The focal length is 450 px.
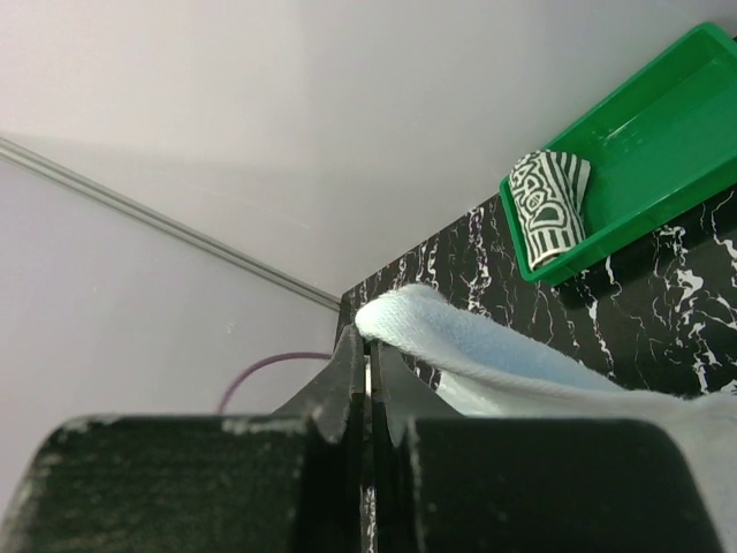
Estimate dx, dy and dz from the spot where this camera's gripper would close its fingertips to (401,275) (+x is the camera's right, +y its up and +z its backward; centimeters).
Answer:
(7.0, 3.3, -95.8)

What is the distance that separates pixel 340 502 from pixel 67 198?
3.858 ft

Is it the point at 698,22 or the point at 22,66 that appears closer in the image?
the point at 698,22

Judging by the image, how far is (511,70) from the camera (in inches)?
28.27

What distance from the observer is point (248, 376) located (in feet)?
3.564

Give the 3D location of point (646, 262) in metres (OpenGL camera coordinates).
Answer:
(0.373, 0.026, -0.611)

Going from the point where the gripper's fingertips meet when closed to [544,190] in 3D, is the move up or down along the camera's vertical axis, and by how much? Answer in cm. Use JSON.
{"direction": "up", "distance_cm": 16.0}

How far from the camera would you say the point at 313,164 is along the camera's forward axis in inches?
35.88

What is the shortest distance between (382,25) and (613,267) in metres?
0.494

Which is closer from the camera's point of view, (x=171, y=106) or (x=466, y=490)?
(x=466, y=490)

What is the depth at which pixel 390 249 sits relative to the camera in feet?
3.713

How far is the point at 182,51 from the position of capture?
2.416 ft

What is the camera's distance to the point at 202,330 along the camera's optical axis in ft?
3.496

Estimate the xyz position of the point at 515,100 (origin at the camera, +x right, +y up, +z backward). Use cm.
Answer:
(24.2, 30.7, -76.3)

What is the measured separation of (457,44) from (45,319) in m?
0.913

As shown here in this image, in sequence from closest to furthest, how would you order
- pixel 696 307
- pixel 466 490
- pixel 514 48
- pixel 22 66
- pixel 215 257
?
pixel 466 490, pixel 696 307, pixel 514 48, pixel 22 66, pixel 215 257

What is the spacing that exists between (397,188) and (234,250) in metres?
0.485

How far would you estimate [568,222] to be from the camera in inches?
26.13

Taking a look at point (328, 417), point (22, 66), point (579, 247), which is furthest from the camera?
point (22, 66)

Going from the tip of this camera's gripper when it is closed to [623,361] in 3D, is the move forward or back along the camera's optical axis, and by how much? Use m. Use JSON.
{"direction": "forward", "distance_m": 0.430}

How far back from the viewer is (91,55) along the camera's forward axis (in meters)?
0.760

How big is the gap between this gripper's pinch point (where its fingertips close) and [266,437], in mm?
116

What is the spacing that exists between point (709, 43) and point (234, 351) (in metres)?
1.064

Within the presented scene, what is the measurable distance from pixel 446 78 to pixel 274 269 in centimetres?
70.1

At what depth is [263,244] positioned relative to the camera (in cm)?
115.1

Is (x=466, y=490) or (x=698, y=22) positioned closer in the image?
(x=466, y=490)

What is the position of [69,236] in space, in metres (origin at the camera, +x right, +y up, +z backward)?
(-0.658, 0.097, -0.968)
